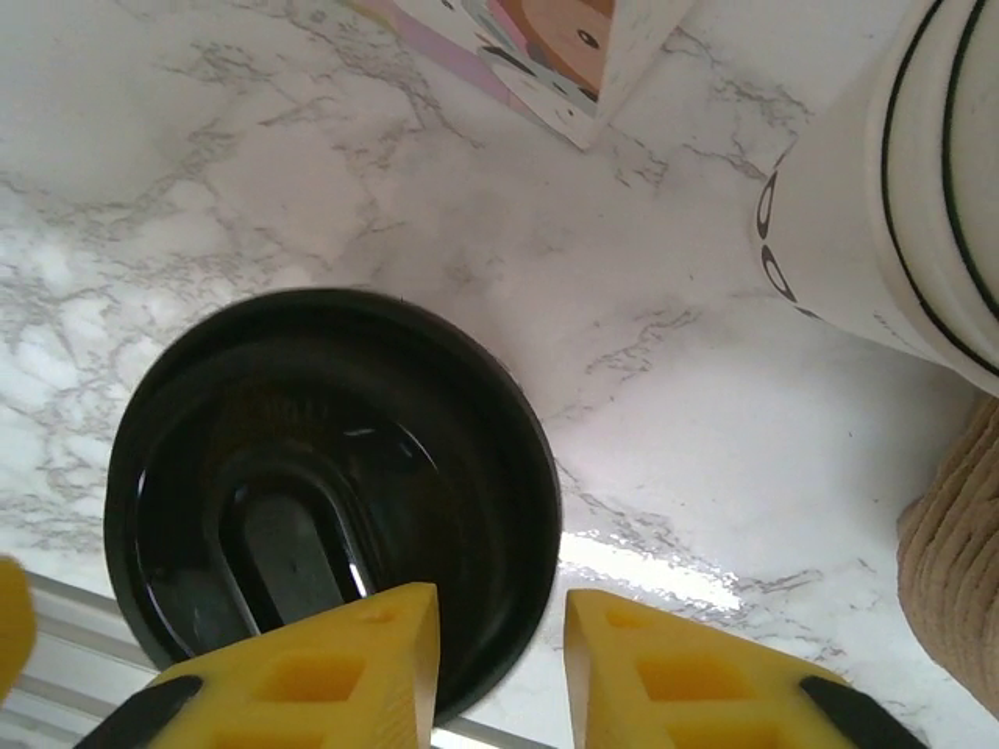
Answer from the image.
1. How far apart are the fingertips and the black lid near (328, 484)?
1.4 inches.
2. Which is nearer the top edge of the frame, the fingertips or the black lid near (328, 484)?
The black lid near (328, 484).
